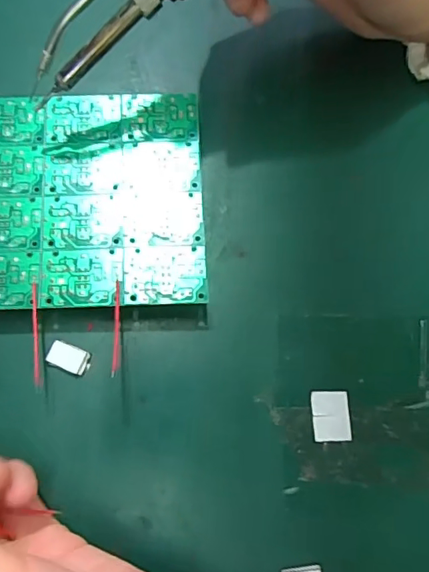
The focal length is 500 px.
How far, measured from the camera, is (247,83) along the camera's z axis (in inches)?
10.37

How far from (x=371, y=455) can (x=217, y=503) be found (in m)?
0.066

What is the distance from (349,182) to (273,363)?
0.096 m

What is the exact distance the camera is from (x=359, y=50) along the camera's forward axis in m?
0.268

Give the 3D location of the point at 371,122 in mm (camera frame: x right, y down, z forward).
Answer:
(77, -81, 261)

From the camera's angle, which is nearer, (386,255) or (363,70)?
(386,255)

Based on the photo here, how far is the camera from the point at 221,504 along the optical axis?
19.8 centimetres

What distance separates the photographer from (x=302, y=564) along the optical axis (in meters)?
0.194

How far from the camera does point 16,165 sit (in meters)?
0.218

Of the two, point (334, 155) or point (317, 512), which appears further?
point (334, 155)

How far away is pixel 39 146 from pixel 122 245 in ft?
0.204

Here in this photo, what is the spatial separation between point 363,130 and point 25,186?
16.6cm

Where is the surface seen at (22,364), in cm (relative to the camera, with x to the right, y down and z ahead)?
(-8.3, 3.4, 20.7)

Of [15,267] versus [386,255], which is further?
[386,255]

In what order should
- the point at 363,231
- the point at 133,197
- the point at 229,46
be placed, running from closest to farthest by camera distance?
the point at 133,197 < the point at 363,231 < the point at 229,46

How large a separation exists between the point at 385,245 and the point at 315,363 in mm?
65

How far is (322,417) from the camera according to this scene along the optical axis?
0.211m

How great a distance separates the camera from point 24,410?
0.199 m

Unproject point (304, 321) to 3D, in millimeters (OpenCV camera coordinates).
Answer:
(39, 16, 226)

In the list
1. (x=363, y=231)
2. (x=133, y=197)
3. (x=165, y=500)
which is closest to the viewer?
(x=165, y=500)

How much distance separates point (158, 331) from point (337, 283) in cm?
8.3

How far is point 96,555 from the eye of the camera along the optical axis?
172mm

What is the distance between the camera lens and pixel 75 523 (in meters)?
0.183
